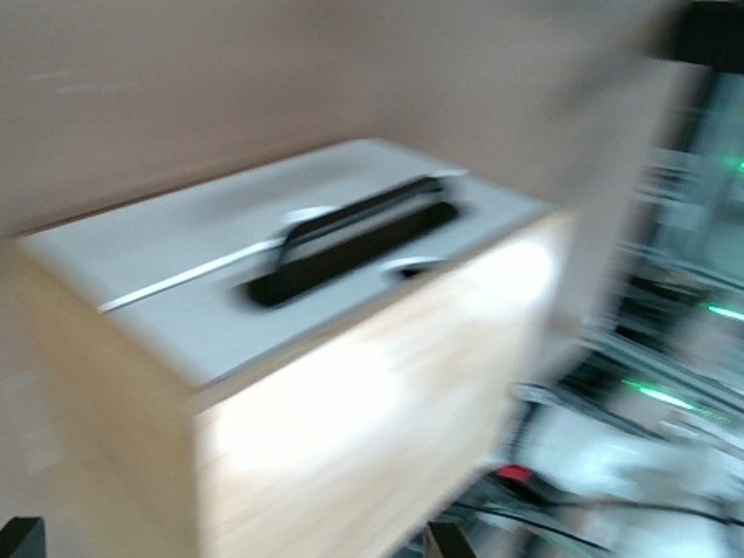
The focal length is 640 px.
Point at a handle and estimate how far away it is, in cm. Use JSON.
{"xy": [290, 279], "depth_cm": 35.6}
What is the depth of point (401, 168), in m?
0.51
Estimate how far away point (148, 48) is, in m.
0.42
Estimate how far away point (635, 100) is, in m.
1.17
